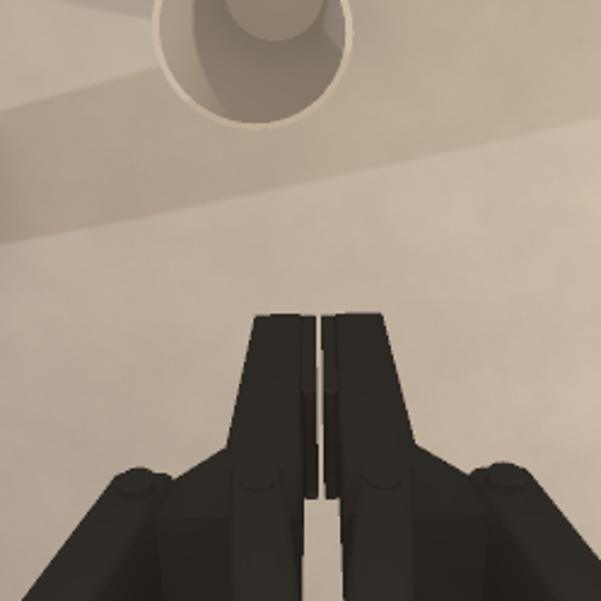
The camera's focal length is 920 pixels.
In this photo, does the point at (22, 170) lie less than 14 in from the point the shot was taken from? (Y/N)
N
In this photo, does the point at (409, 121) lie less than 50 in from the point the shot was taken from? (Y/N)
Y
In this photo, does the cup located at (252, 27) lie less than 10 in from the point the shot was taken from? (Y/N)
N
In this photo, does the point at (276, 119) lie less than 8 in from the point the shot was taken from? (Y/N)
N
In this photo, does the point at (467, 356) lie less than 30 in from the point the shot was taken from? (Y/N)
Y
